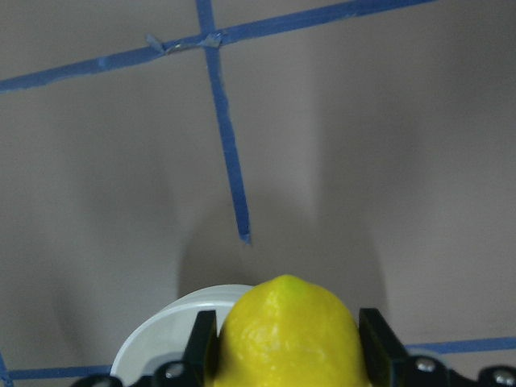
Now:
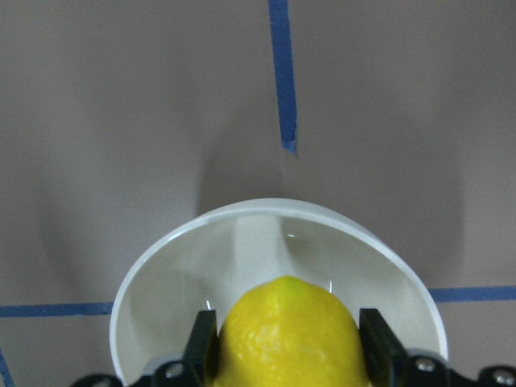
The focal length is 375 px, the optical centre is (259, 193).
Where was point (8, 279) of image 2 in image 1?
[29, 347]
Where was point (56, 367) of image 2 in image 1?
out of view
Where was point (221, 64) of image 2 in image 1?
[190, 180]
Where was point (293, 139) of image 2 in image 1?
[248, 233]
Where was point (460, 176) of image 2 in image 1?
[378, 258]
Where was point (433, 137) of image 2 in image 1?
[353, 229]
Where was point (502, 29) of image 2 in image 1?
[393, 150]
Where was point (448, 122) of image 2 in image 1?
[363, 218]
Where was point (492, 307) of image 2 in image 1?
hidden
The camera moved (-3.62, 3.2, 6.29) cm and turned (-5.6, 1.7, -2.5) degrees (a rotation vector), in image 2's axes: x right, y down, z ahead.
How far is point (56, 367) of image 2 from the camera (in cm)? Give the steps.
Same point in image 1: out of view, so can't triangulate
Depth ~ 28.6 cm
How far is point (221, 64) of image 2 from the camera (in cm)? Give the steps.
Same point in image 1: (190, 180)
Lens distortion: small
Without the rotation = (190, 180) rotated by (5.6, -1.7, 2.5) degrees = (179, 140)
Shift in y = 140 - 64 = 76 px
Pixels from centre = 140 - 193 = -53 px
Depth = (focal length * move down - pixels from centre * move ahead) / shift = (375 * 3.2 - (-53) * 6.29) / 76 = (1200 - (-333.37)) / 76 = 1533.37 / 76 = 20.2 cm
